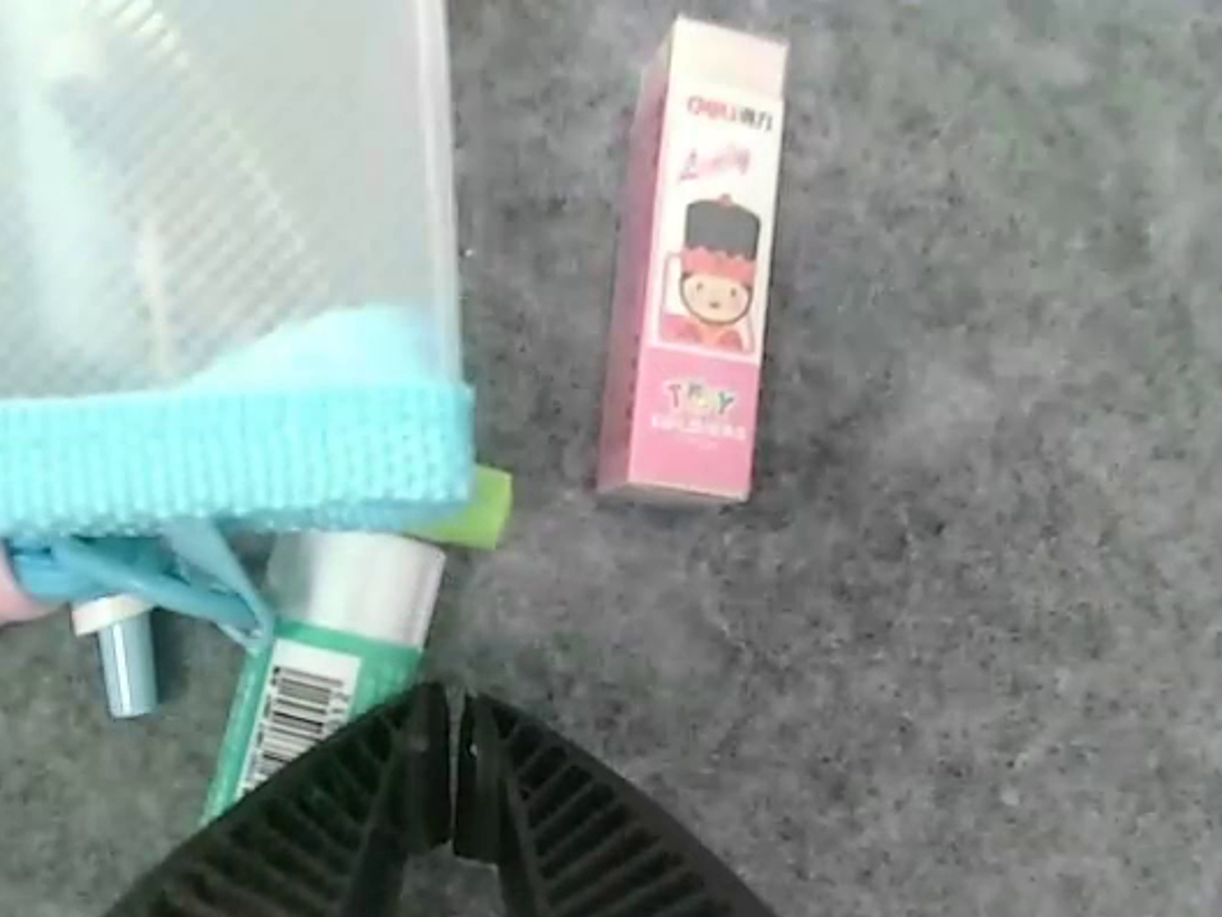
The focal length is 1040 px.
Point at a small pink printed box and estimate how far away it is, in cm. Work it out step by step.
Location: (707, 126)
Edges: (618, 254), (770, 268)
Size in the image = sqrt((770 - 618)^2 + (268 - 254)^2) = 153 px
Real size: about 2.0 cm
Distance from the camera = focal length * real size / size in the image = 1040 * 2.0 / 153 = 13.6 cm
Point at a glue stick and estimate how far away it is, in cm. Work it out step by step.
Location: (352, 596)
Edges: (249, 665), (386, 700)
Size in the image = sqrt((386 - 249)^2 + (700 - 665)^2) = 141 px
Real size: about 1.7 cm
Distance from the camera = focal length * real size / size in the image = 1040 * 1.7 / 141 = 12.5 cm
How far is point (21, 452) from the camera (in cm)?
9.5
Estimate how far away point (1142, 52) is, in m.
0.161
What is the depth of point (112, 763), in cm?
12.8
